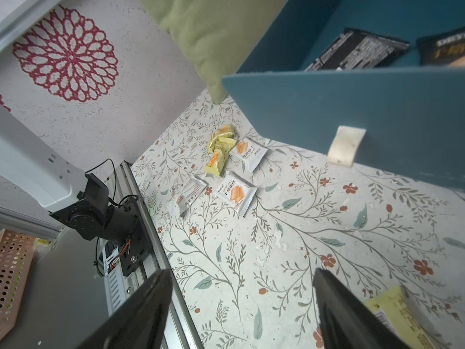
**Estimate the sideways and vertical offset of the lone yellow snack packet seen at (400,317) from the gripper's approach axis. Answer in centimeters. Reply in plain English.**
It's 14.4 cm to the right and 10.3 cm down in the gripper's frame.

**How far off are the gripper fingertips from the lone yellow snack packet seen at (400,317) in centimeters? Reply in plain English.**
I estimate 18.2 cm.

